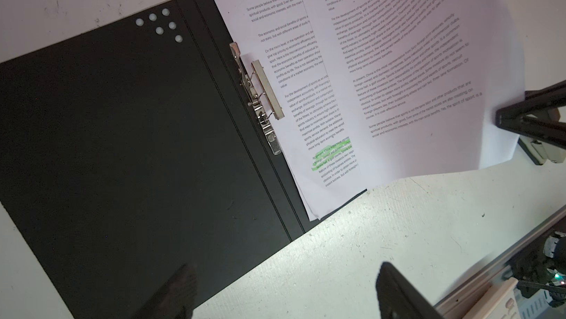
the metal spine clip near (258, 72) target offset from the gripper tips (m; use signs: + is left and down and forward)	(0.023, -0.039, 0.215)
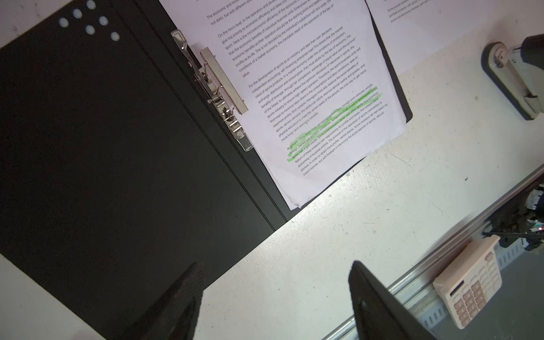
the metal spine clip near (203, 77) target offset from the gripper tips (m; use signs: + is left and down and forward)	(0.074, -0.077, 0.168)
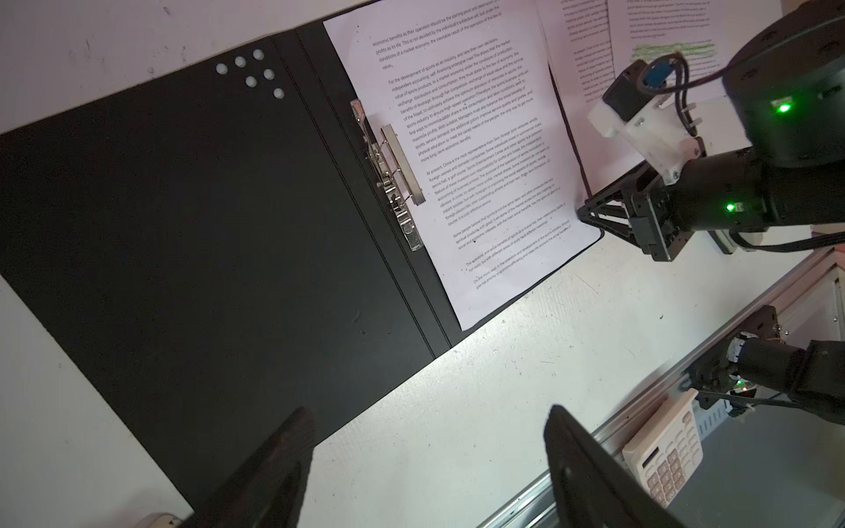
the metal clip near (385, 182) target offset from the gripper tips (m; use signs: + is left and down and forward)	(0.032, -0.024, 0.215)
